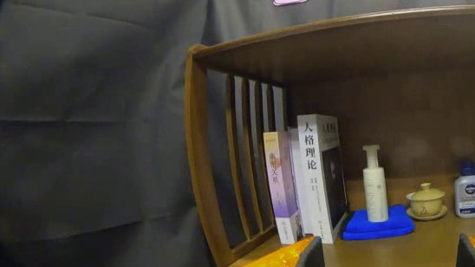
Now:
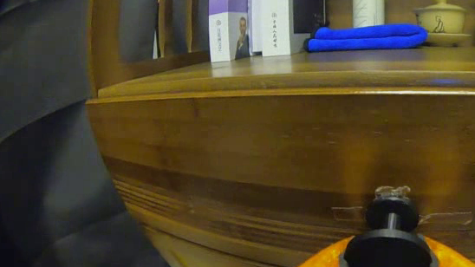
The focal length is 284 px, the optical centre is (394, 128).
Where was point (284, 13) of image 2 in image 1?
[326, 219]
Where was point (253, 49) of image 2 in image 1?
[305, 233]
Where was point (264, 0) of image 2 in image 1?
[312, 211]
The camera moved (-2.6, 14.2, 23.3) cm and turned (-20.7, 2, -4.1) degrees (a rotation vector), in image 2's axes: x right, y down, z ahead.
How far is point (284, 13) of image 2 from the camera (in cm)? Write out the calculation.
Same point in image 1: (326, 219)
Lens distortion: too large to triangulate
Depth by eye ≈ 26.6 cm
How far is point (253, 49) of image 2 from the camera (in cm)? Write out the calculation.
Same point in image 1: (305, 233)
Lens distortion: too large to triangulate
Depth by eye ≈ 31.1 cm
